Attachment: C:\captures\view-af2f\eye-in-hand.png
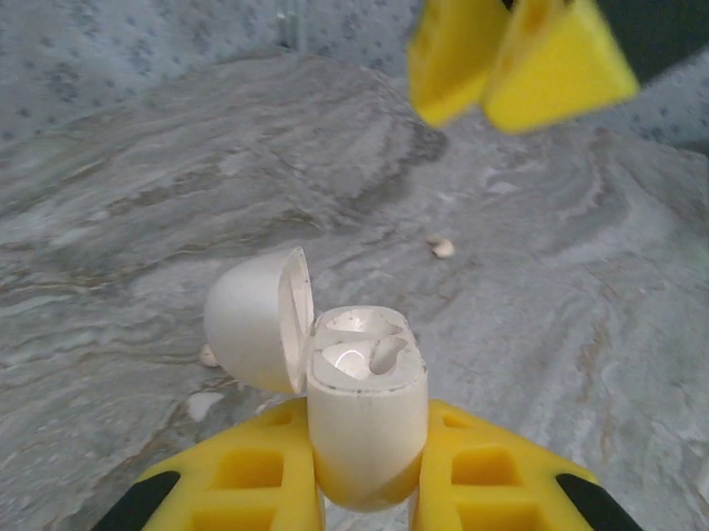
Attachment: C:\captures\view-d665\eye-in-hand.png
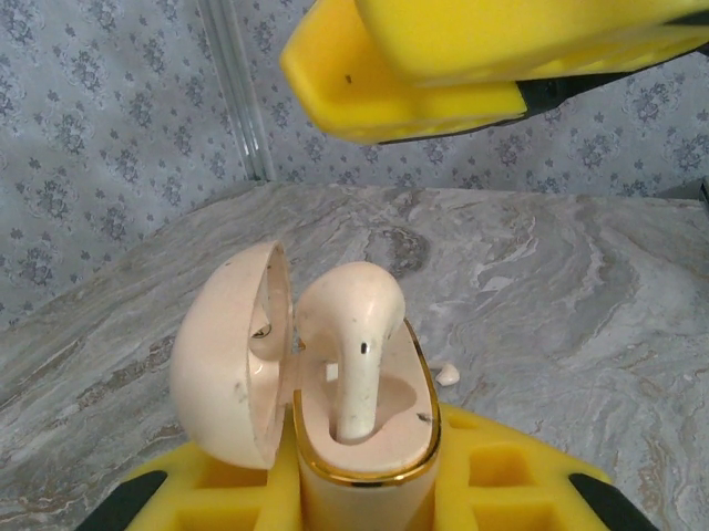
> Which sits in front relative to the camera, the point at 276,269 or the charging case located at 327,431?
the charging case located at 327,431
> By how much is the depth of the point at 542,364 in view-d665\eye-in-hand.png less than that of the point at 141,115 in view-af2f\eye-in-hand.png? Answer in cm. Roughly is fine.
22 centimeters
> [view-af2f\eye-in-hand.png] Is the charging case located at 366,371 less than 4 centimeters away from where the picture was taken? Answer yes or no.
no
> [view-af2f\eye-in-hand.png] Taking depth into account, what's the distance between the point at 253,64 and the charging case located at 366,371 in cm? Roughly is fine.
roughly 74 centimeters
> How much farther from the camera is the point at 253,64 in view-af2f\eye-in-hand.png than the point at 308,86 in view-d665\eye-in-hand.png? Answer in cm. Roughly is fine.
63 centimeters
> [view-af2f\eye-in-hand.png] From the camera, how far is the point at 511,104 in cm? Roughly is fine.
roughly 13 centimeters
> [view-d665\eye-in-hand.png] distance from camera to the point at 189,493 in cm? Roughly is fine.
roughly 6 centimeters
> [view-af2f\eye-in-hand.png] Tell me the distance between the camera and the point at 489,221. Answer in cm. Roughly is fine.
roughly 42 centimeters
